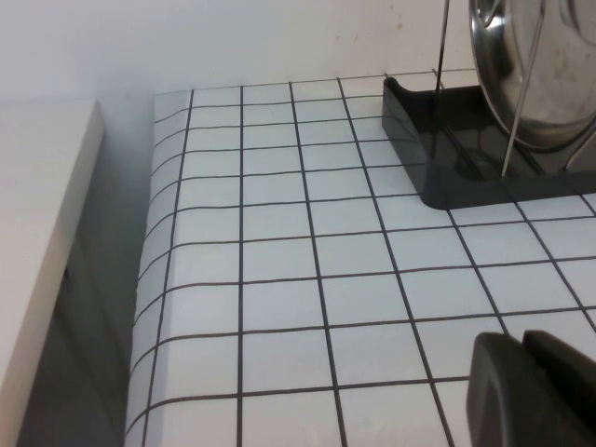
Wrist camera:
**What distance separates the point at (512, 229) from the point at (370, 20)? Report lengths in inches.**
~10.7 inches

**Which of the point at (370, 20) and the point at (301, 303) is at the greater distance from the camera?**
The point at (370, 20)

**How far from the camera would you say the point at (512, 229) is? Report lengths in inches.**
~15.7 inches

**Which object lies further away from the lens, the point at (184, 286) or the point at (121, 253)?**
The point at (121, 253)

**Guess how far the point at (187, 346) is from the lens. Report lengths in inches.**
~13.0 inches

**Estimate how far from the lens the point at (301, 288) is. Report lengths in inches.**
~14.3 inches

